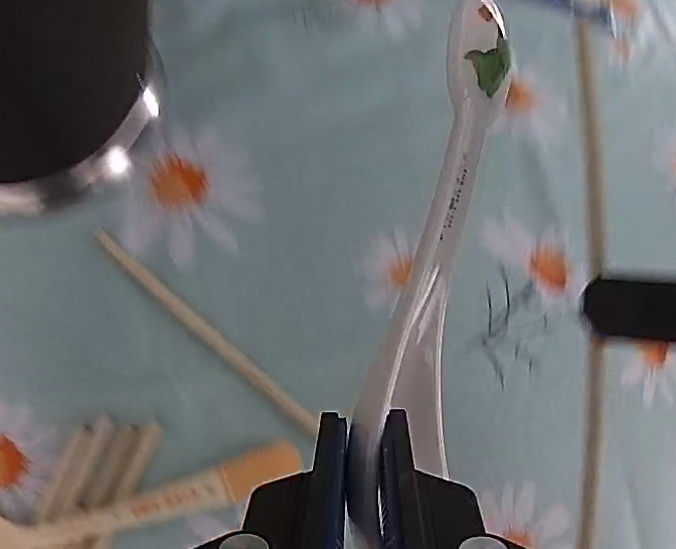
Prompt: Say which is more distant from the camera: the point at <534, 289> or the white ceramic spoon at pixel <446, 207>.
Response: The point at <534, 289>

Prompt: How much distance separates the camera from the point at <514, 394>?
Response: Approx. 26.3 cm

Prompt: Check whether the point at <396, 155> lies at a greater depth than the point at <407, 345>. Return a boolean.
Response: True

Prompt: Does the camera see the point at <19, 214> from a shorter distance than the point at <19, 56>? Return a boolean.
Response: False

Prompt: Compute the depth of the point at <75, 253> in camera coordinates.
Response: Approx. 23.1 cm

Prompt: Taking depth into account, what's the distance between the point at <19, 214> and the white ceramic spoon at pixel <446, 207>?
Response: Approx. 18.0 cm

